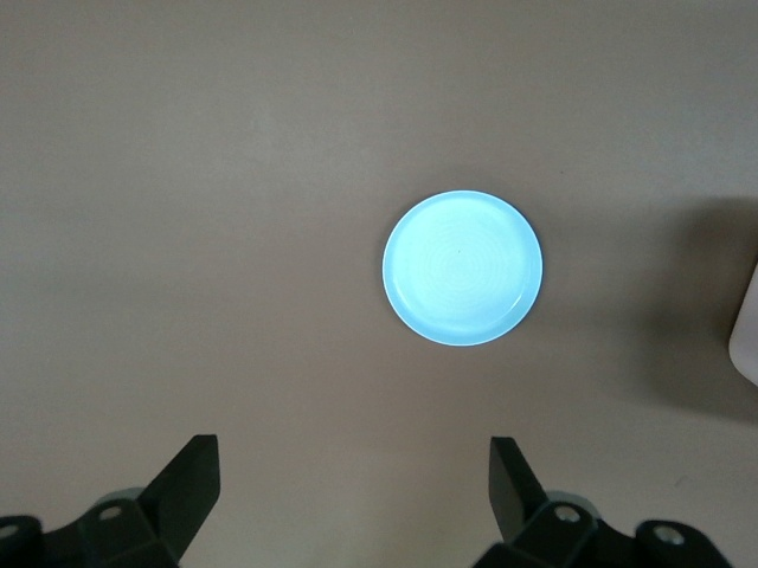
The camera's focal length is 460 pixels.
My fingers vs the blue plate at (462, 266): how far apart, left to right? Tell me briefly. It's 4.1 inches to the right.
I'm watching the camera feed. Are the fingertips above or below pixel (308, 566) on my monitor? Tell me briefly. In the picture, the fingertips are above pixel (308, 566).
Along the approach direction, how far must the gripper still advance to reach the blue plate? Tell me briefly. 15.6 inches forward.
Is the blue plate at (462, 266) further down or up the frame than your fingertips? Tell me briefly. The blue plate at (462, 266) is further up in the frame.
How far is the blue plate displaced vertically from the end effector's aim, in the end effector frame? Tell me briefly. Move 2.1 inches up.
